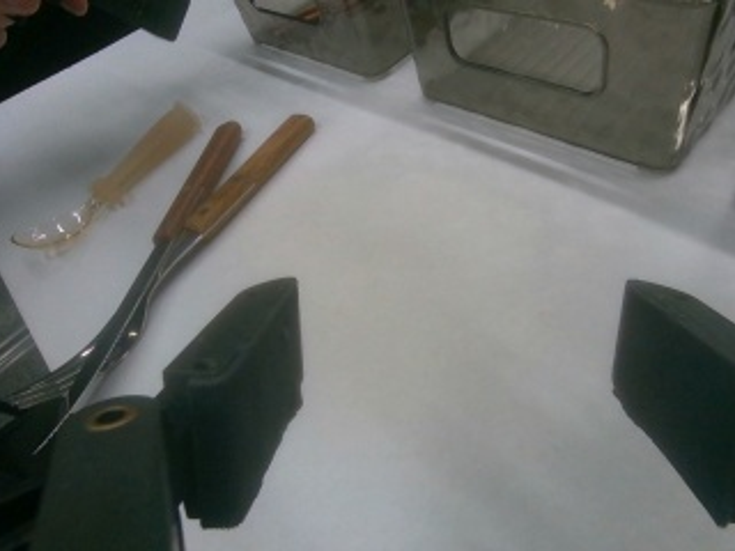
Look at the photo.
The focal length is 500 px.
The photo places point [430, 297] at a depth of 0.205 meters.
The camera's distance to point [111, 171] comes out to 0.336 meters.
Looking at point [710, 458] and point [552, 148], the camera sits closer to point [710, 458].
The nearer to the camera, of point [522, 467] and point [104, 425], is point [104, 425].
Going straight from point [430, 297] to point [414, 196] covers 0.062 meters.
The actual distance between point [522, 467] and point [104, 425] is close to 0.128 meters.
